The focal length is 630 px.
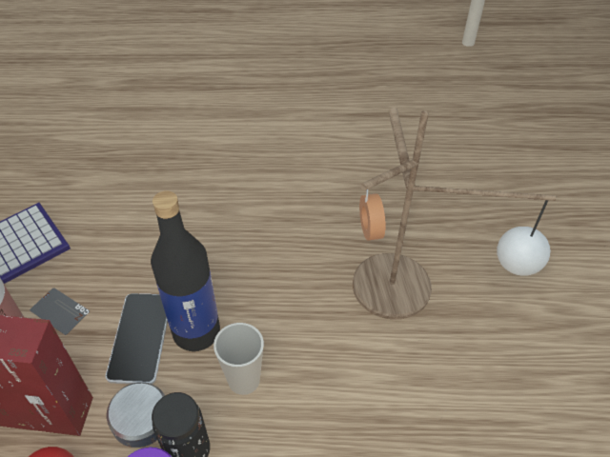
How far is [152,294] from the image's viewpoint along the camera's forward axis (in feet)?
3.331

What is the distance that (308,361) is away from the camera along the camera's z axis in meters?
0.951

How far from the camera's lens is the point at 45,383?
746 millimetres

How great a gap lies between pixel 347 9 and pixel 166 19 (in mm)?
451

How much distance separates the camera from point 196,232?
3.645ft

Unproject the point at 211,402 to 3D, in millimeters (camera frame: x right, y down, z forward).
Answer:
(-136, 251, 906)

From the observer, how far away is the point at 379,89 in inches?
54.10

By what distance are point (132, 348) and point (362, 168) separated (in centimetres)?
54.8

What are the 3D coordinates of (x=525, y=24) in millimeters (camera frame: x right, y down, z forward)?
(521, -484, 1532)

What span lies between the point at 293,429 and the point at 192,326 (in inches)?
8.01

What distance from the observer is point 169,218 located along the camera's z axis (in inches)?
29.86

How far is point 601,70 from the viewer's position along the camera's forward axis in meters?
1.414

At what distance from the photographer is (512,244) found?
85.0 centimetres

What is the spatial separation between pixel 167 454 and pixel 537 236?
54.7cm

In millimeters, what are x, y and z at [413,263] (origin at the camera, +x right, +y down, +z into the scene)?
(177, 57, 1054)

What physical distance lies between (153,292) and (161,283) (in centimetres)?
20.7

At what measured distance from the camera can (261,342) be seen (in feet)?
2.795
